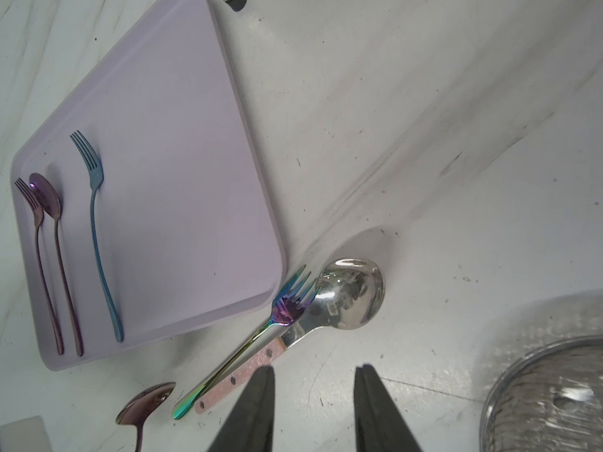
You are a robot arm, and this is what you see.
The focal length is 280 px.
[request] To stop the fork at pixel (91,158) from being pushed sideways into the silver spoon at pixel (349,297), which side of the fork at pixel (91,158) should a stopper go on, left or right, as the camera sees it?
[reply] right
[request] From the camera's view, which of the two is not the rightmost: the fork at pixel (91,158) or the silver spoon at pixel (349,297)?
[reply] the fork
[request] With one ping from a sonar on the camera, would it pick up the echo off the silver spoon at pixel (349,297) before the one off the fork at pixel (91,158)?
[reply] yes
